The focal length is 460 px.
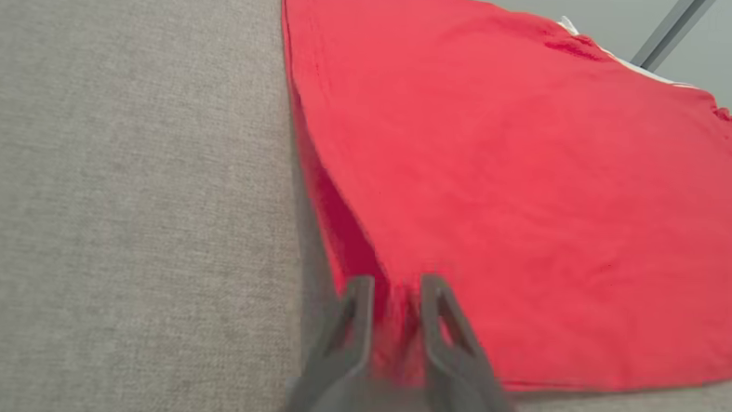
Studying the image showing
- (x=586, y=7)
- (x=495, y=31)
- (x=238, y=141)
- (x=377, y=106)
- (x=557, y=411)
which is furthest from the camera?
(x=586, y=7)

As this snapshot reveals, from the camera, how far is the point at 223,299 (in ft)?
0.460

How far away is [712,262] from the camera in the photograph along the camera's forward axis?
221 mm

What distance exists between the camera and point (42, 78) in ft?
0.564

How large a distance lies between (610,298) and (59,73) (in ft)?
0.761

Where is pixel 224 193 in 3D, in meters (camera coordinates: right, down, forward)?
(-0.049, -0.004, 0.164)

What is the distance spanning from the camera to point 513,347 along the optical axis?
152mm

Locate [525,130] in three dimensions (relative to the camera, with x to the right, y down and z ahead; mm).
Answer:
(86, -41, 243)

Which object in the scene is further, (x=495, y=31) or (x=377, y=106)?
(x=495, y=31)

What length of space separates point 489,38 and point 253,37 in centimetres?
16.7

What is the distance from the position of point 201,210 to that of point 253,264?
0.086 ft

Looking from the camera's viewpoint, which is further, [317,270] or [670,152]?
[670,152]

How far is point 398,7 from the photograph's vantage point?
0.298 metres

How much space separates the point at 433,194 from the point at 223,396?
0.350 feet

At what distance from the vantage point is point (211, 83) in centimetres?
19.8

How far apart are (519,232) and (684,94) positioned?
0.318 metres

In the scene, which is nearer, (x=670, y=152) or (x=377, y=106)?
(x=377, y=106)

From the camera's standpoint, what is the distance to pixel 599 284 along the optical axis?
18.6 cm

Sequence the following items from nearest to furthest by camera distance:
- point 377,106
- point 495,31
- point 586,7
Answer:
point 377,106, point 495,31, point 586,7

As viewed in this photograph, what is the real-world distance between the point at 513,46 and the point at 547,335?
0.741 ft

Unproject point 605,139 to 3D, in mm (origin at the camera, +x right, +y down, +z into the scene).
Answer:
(145, -41, 269)

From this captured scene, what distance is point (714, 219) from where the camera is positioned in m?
0.248

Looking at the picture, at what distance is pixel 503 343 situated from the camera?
152 mm
